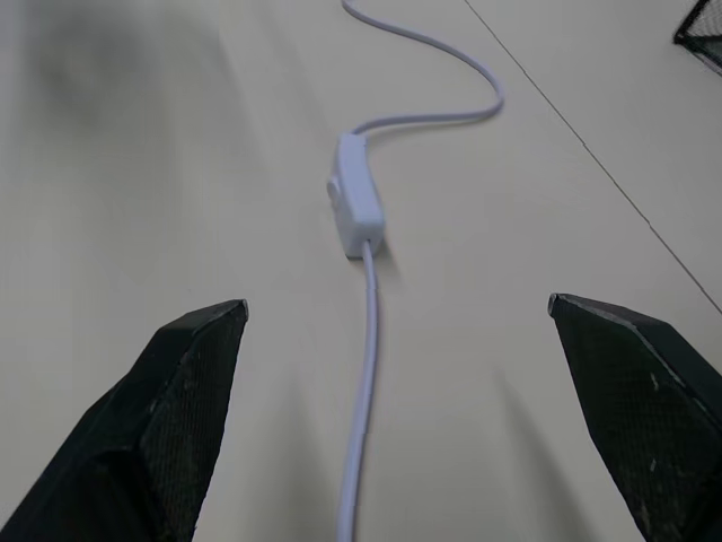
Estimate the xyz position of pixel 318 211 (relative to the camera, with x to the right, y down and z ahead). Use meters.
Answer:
(-0.018, -0.029, 0.216)

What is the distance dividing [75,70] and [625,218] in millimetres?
324

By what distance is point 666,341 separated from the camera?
0.070 meters

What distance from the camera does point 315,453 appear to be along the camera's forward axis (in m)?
0.151

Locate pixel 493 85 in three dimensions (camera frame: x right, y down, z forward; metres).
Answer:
(0.093, -0.125, 0.299)

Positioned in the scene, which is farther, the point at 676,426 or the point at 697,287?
the point at 697,287

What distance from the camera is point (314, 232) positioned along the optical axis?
8.23 inches

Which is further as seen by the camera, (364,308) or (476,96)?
(476,96)

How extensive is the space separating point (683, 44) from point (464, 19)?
193 mm

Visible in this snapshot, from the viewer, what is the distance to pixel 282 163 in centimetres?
23.2

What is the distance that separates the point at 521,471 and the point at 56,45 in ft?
1.094

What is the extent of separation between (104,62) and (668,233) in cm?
33.8

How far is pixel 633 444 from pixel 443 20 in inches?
13.76

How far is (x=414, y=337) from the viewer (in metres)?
0.184

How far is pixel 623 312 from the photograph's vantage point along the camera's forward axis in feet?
0.271

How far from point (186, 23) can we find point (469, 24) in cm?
20.9

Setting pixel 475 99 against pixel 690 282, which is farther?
pixel 475 99

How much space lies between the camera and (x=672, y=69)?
34.5 centimetres

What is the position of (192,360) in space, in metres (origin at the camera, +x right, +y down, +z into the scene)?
(-0.026, 0.015, 0.072)

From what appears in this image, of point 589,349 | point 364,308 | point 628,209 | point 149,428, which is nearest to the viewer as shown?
point 149,428

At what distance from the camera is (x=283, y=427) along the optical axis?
15.5cm

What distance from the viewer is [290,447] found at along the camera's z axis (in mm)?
151

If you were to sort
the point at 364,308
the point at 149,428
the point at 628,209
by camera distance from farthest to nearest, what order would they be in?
the point at 628,209 > the point at 364,308 > the point at 149,428
